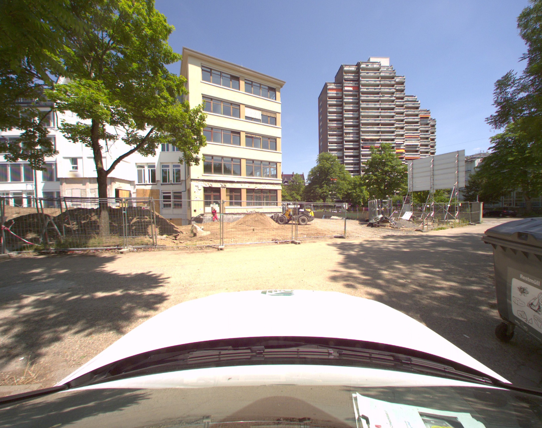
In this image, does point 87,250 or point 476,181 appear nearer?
point 87,250

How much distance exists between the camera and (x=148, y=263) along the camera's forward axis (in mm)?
6228

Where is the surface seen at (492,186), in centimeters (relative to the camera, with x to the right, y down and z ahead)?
(3371, -395, 3132)

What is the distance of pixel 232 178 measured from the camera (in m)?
27.9

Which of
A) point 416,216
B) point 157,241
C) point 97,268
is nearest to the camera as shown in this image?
point 97,268

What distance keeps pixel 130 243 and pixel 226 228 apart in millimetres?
9463

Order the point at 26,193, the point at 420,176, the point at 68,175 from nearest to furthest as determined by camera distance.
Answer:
the point at 420,176 → the point at 68,175 → the point at 26,193

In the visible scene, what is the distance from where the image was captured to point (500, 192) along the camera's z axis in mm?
34264

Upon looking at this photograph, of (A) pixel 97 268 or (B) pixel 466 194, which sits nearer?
(A) pixel 97 268

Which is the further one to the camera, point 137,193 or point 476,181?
point 476,181

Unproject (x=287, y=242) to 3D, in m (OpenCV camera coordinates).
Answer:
(0.61, 1.43, 9.80)

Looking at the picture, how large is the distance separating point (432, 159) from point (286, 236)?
1937cm

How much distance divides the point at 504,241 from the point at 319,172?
127ft

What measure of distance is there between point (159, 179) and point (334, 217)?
27.9 metres

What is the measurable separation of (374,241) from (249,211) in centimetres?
2096

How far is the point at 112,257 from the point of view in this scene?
22.3 feet

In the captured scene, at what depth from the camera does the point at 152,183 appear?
30869 mm

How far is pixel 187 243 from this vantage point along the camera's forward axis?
9.46m

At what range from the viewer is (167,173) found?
30.9 metres

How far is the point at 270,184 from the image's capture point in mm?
30935

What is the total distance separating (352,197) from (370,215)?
32426 millimetres

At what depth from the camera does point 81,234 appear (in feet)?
33.2

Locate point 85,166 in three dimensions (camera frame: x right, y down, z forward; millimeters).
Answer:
(-25157, -6117, 26949)
